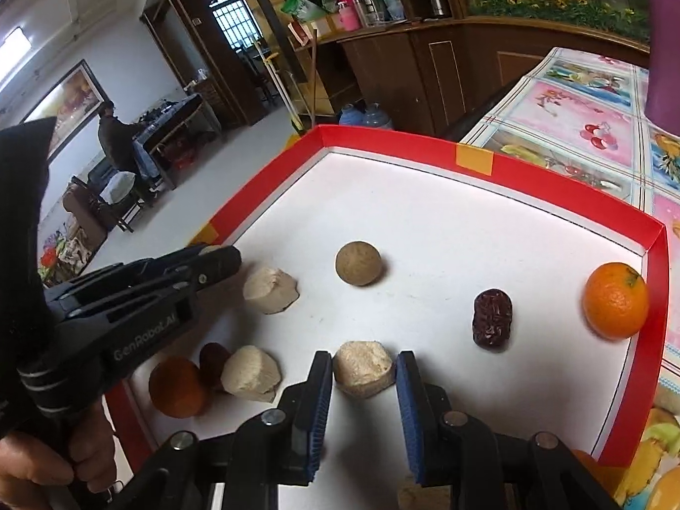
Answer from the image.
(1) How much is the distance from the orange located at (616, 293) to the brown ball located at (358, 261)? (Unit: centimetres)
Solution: The distance is about 11.9 cm.
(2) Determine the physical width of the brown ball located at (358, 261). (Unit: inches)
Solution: I'd put it at 0.9 in.
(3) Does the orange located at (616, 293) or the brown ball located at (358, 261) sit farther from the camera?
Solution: The more distant is the brown ball.
